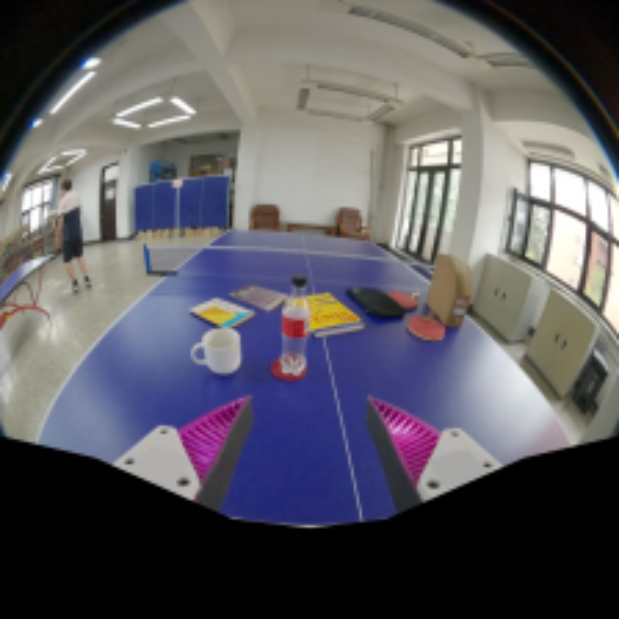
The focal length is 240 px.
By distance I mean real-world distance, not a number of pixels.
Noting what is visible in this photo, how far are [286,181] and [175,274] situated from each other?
5.526 m

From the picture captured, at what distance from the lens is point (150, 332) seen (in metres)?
0.648

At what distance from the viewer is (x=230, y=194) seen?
225.52 inches

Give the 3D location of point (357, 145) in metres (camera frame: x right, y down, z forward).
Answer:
(1.289, -4.392, 5.304)

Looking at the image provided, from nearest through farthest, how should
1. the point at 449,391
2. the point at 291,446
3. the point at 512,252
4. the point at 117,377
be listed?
the point at 291,446, the point at 117,377, the point at 449,391, the point at 512,252

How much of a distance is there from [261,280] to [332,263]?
0.568m

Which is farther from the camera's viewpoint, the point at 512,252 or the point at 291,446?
the point at 512,252

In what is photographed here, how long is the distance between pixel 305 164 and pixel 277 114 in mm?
1682

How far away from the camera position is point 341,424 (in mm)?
455

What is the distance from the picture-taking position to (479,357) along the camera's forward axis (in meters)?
0.692

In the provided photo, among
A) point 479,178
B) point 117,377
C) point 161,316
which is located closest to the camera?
point 117,377

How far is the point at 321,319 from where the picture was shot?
0.808 metres

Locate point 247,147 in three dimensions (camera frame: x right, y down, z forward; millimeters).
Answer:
(-1542, -3971, 4848)

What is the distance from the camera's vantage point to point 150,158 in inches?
216.32

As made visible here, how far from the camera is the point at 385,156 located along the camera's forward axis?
5475 mm

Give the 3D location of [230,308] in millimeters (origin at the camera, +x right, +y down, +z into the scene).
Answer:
(-283, -2, 834)

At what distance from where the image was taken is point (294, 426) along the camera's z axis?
0.439 metres

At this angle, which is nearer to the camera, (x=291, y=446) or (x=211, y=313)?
(x=291, y=446)

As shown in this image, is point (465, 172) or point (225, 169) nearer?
point (465, 172)

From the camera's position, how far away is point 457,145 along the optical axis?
3.082m

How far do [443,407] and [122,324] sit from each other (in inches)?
40.06

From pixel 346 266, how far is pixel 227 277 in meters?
0.735

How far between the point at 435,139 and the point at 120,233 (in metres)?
8.803
